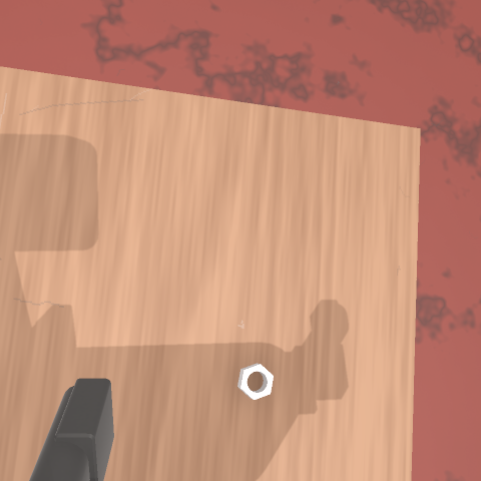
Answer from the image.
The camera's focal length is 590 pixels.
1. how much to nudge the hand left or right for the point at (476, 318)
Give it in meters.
0.094 meters right
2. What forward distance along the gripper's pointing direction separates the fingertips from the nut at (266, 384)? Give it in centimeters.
9.4 centimeters
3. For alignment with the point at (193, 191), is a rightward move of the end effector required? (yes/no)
no
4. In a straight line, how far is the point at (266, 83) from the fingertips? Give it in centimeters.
17.4 centimeters
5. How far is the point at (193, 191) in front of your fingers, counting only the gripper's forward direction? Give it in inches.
5.2 inches
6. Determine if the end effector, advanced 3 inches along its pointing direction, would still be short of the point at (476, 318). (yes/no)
yes
